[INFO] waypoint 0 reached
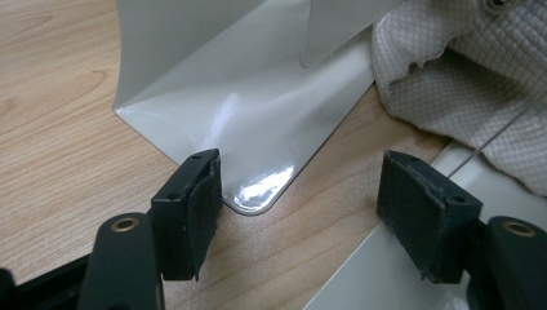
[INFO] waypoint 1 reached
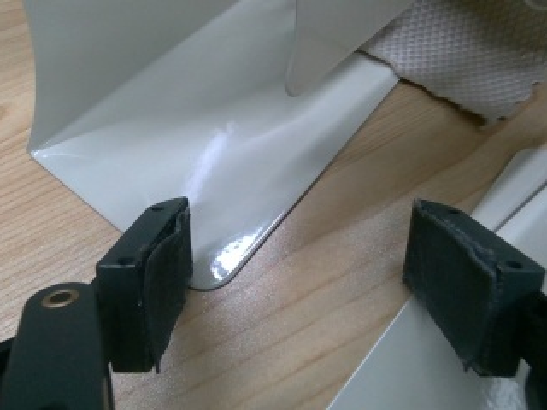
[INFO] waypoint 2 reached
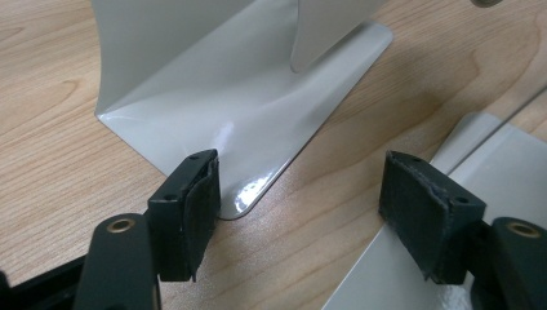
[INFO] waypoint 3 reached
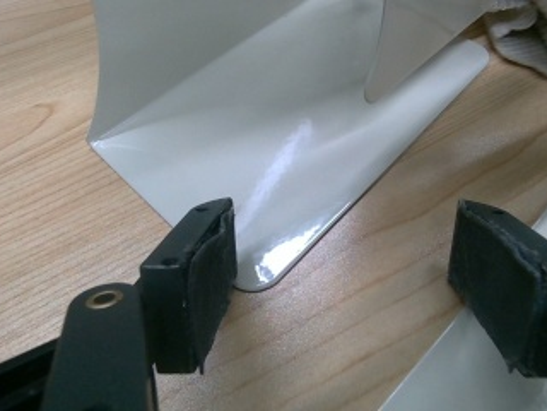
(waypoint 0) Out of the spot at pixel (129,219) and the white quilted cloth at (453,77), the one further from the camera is the white quilted cloth at (453,77).
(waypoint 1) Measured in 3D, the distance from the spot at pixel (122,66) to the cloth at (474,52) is 0.13m.
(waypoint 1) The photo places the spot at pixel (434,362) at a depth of 0.09m.
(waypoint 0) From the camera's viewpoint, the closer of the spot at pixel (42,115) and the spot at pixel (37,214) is the spot at pixel (37,214).
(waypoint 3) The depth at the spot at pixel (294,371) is 0.09m.
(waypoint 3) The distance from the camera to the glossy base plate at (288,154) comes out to 0.13m.
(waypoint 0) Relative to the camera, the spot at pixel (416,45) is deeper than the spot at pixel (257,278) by 0.03m.
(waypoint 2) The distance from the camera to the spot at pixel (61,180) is 0.11m.
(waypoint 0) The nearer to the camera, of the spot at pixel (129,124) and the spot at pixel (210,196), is the spot at pixel (210,196).
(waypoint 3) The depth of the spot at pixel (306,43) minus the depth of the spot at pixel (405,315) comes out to 0.06m.
